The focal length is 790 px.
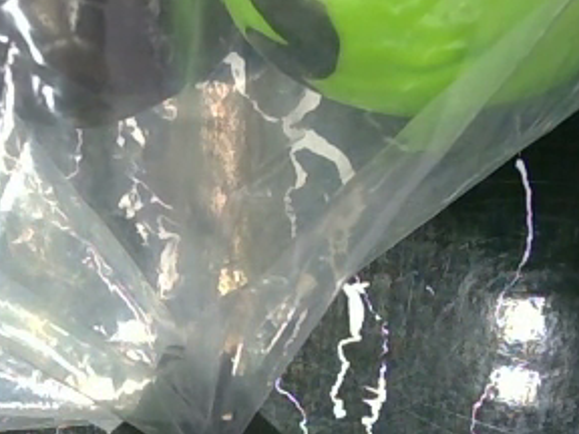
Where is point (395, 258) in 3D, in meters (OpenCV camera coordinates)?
(0.026, 0.011, 0.204)

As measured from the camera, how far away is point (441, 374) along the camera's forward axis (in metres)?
0.21

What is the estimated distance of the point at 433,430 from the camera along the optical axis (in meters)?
0.21

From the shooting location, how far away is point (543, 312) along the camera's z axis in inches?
7.75

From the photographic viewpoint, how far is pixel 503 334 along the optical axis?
201 mm

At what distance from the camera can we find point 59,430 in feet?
0.84

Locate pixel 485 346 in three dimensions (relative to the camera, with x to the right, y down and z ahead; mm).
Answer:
(49, 33, 203)

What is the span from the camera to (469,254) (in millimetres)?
198

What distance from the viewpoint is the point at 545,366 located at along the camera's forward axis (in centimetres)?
20.0

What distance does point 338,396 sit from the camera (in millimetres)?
220

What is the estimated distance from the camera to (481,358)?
205 millimetres
